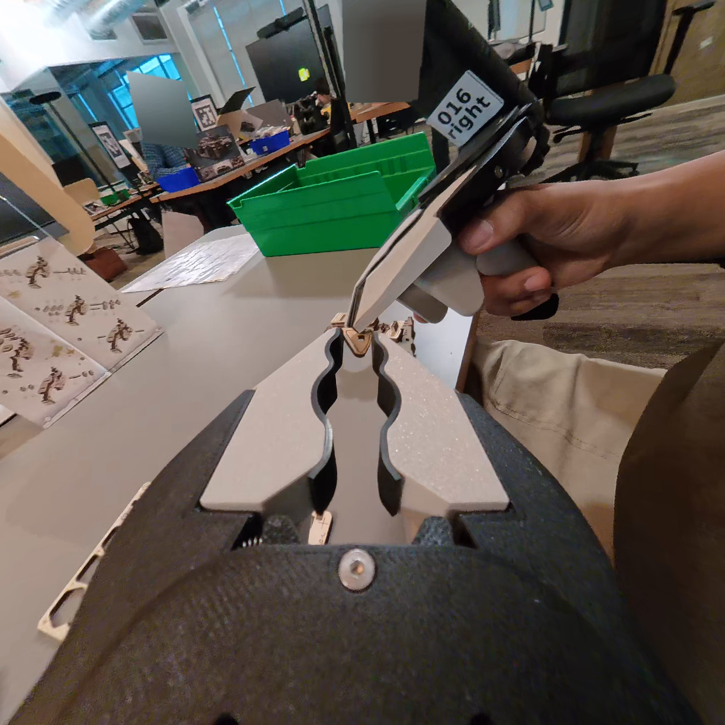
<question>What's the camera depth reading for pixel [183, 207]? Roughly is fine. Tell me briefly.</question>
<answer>It's about 8 ft away.</answer>
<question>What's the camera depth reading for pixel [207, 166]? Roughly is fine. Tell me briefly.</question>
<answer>It's about 7 ft away.</answer>
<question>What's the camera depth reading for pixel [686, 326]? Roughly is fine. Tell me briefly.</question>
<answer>It's about 4 ft away.</answer>
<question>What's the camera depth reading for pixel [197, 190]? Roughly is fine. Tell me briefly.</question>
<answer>It's about 7 ft away.</answer>
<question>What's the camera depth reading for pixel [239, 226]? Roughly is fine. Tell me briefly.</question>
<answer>It's about 3 ft away.</answer>
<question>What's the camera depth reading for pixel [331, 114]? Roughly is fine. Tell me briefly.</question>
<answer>It's about 9 ft away.</answer>
